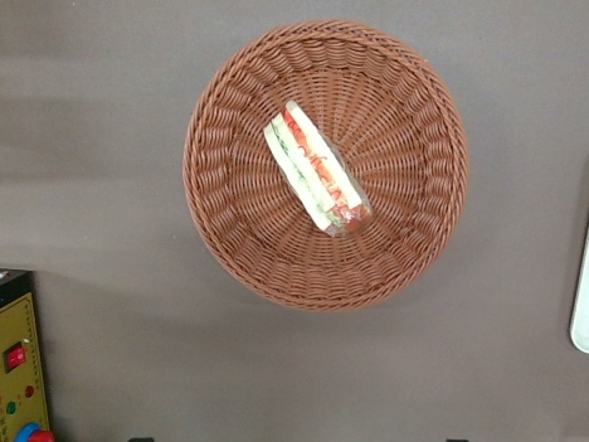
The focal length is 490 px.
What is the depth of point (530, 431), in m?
0.67
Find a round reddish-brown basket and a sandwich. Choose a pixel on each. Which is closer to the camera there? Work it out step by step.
Round reddish-brown basket: pixel (224, 247), depth ≈ 52.8 cm
Sandwich: pixel (316, 170), depth ≈ 45.4 cm
Depths: 45.4 < 52.8
Answer: sandwich
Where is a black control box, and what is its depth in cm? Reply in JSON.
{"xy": [10, 396], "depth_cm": 55.4}
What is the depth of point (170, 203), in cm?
56.1
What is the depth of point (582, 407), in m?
0.66
